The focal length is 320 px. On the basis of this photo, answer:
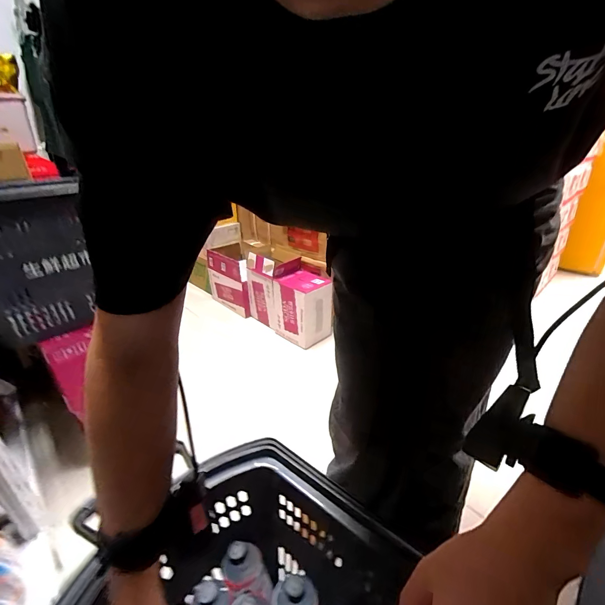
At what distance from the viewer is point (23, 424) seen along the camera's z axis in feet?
3.277

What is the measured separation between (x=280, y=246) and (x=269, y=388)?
74.2 centimetres

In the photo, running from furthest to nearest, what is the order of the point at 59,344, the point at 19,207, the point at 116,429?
the point at 59,344 > the point at 19,207 > the point at 116,429

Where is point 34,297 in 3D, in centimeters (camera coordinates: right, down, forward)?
(-64.1, -1.1, 76.6)

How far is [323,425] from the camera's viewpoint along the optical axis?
1.620 m

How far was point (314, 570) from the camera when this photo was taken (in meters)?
0.558

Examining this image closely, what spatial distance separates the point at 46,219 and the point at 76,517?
679 mm

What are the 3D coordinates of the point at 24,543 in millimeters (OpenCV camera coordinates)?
(-560, 484, 645)

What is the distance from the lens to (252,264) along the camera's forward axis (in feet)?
5.125

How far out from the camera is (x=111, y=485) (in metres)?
0.263

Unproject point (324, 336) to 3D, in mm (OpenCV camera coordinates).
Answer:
(105, 159, 1524)

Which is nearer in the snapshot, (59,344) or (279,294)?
(59,344)

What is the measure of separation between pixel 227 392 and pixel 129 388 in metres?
1.433

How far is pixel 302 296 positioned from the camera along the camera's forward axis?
135.6 centimetres

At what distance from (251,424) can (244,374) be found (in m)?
0.250

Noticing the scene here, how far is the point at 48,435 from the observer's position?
3.665 ft

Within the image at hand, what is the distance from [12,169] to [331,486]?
3.993 feet

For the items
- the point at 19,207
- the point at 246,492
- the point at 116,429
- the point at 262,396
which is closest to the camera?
the point at 116,429

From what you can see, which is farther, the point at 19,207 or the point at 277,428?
the point at 277,428

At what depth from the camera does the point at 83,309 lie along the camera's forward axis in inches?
34.53

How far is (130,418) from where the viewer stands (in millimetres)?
268

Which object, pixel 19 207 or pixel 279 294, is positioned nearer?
pixel 19 207

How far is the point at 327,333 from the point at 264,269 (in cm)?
42.2
